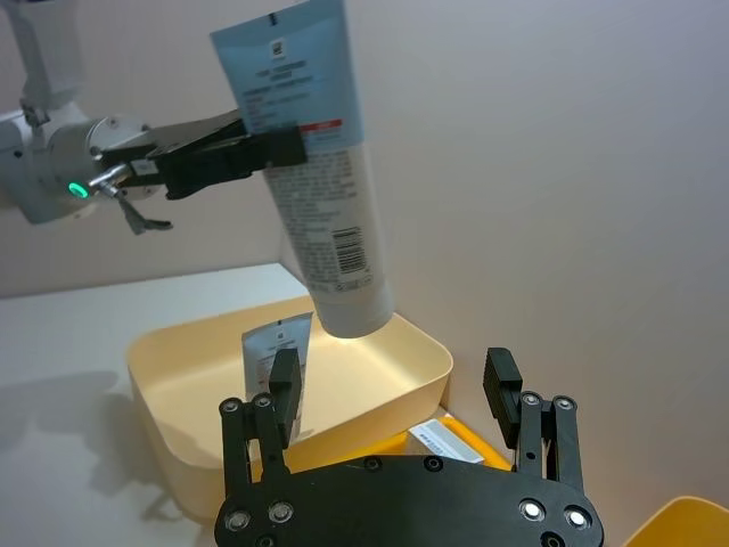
the tube at (320, 171) z-depth (cm) = 22.2
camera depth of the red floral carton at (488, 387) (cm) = not in frame
